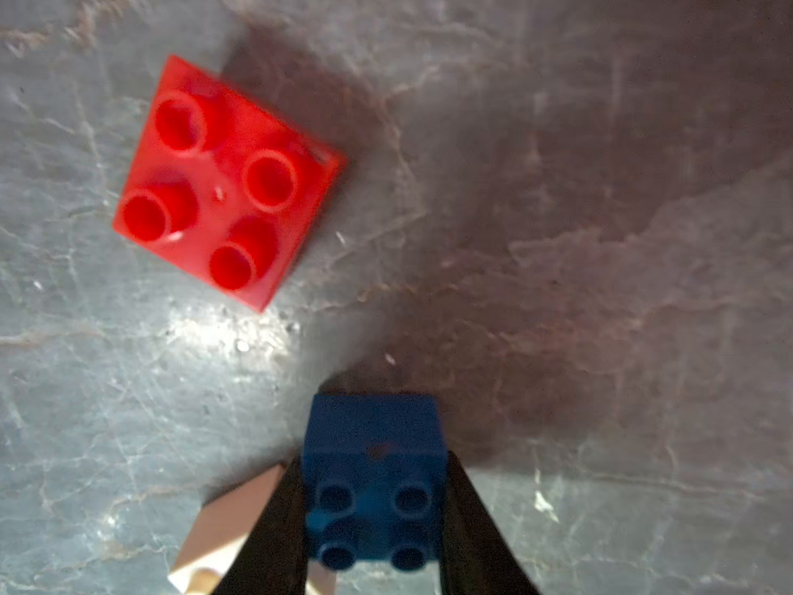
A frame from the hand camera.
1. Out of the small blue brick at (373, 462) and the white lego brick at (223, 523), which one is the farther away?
white lego brick
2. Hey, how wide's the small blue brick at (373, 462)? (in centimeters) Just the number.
3.1
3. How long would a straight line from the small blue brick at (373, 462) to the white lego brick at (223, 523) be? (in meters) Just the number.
0.052
